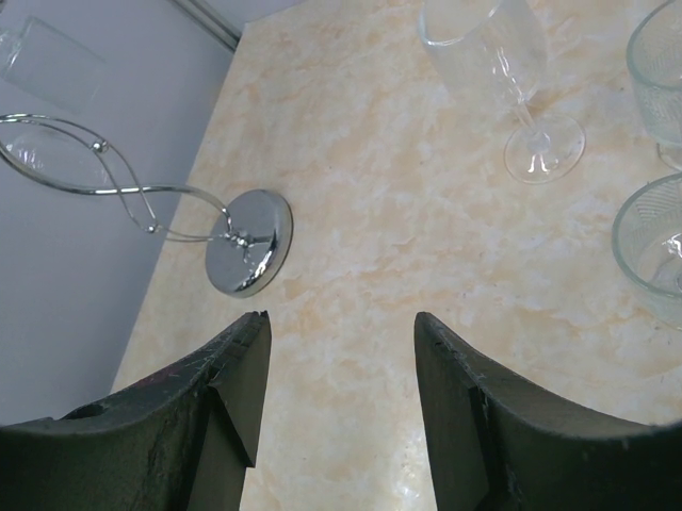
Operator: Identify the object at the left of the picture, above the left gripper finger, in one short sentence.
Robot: It is a shiny metal rack with curved wire arms and a round base, holding a glass.
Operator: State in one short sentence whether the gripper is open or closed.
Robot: The gripper is open.
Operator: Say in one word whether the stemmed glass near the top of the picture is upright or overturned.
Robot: Upright
Operator: What's the as-the-crow-flies distance from pixel <112, 98> to the point near <529, 86>?
Robot: roughly 67.0 centimetres
Operator: Which has the larger distance to the camera, pixel <112, 98> or pixel <387, 120>?
Robot: pixel <112, 98>
Operator: What's the depth to the point near <529, 86>?
Robot: roughly 30.9 centimetres
Operator: distance camera pixel <468, 258>
Robot: roughly 41.4 centimetres
